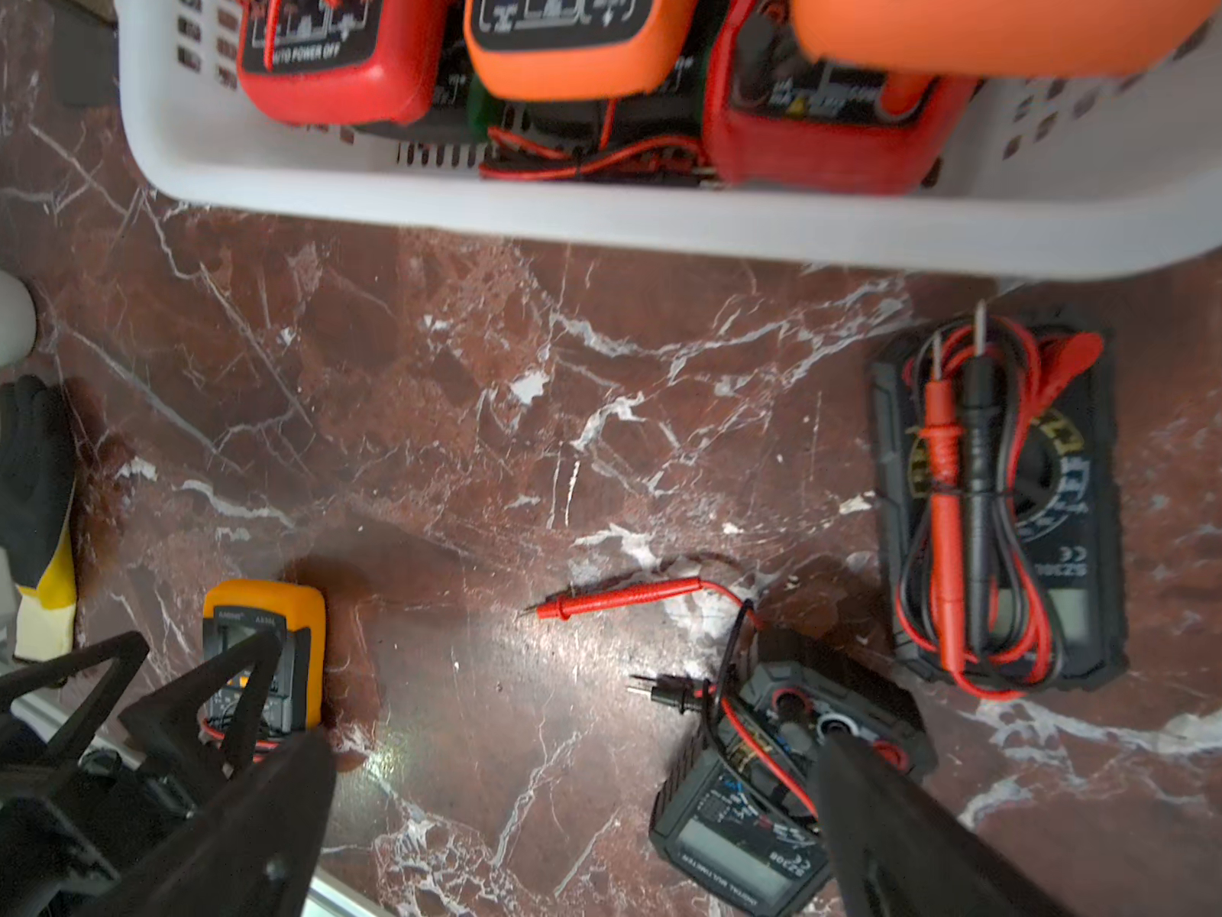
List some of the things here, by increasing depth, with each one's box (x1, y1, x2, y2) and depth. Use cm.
black test probe: [959, 303, 1001, 656], 15.2 cm
red multimeter: [703, 0, 978, 194], 15.6 cm
red test probe: [922, 332, 966, 673], 16.2 cm
black digital multimeter: [870, 308, 1129, 690], 16.6 cm
orange multimeter: [465, 0, 696, 102], 16.7 cm
black digital multimeter: [649, 628, 936, 917], 18.3 cm
red multimeter: [238, 0, 449, 125], 18.5 cm

